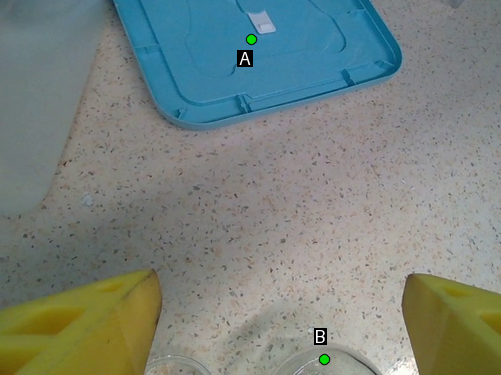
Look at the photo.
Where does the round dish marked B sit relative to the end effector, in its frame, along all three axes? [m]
Right: 0.029 m / down: 0.139 m / forward: 0.071 m

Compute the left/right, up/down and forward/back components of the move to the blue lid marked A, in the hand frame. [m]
Left: 0.030 m / up: 0.038 m / forward: 0.262 m

